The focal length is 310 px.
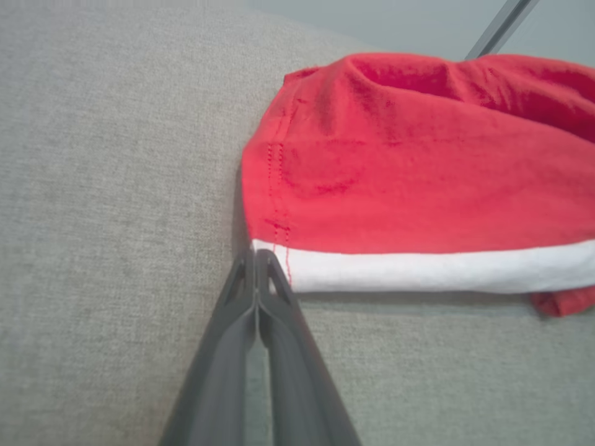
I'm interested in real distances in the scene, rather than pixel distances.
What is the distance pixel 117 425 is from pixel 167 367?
1.9cm

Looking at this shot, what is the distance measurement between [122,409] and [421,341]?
0.365 ft

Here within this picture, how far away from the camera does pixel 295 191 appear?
129 mm

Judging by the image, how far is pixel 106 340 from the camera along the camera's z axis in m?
0.089

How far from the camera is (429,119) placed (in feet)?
0.501

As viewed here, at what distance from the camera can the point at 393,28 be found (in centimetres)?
61.7

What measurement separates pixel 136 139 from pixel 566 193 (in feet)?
0.670

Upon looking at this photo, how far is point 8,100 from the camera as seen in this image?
0.118 m

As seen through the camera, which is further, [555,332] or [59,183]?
[555,332]

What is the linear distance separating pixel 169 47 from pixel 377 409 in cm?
22.2

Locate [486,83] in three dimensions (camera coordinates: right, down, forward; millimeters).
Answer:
(97, -72, 165)

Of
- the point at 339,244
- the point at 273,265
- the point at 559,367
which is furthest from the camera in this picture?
the point at 559,367

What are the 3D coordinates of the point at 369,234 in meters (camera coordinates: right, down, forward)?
(0.028, 0.005, 0.127)

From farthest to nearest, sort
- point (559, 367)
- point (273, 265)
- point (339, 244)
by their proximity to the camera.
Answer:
1. point (559, 367)
2. point (339, 244)
3. point (273, 265)

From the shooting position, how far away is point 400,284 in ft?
0.395

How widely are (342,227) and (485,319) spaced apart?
84mm

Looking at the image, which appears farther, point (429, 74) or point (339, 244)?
point (429, 74)

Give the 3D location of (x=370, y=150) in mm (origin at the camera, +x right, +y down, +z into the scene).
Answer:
(33, -33, 145)

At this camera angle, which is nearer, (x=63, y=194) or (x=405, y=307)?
(x=63, y=194)

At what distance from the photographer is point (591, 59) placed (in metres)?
0.736

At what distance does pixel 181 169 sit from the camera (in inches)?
5.11

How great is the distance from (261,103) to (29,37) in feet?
0.449

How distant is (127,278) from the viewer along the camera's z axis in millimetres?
99
